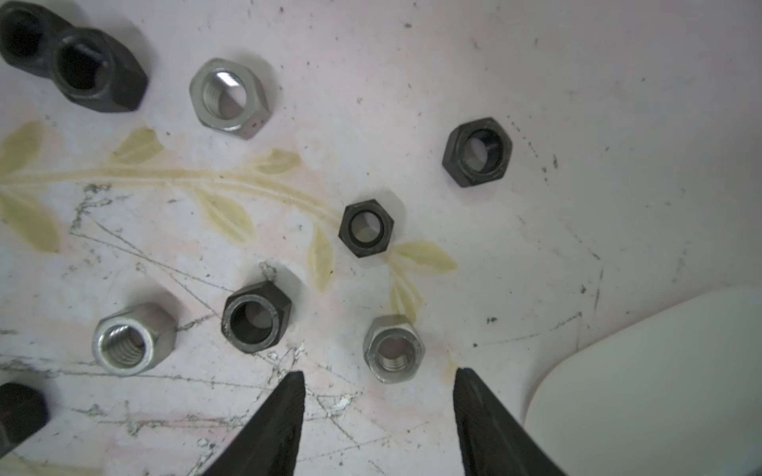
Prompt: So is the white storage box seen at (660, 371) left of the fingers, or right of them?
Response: Right, no doubt.

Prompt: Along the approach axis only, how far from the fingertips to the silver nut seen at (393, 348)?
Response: Close to 1.0 inches.

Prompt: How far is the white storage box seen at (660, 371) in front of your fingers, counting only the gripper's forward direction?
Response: The white storage box seen at (660, 371): 1.1 inches.

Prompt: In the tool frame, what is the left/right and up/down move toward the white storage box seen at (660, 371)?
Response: It's 5.5 inches right and 1.1 inches down.

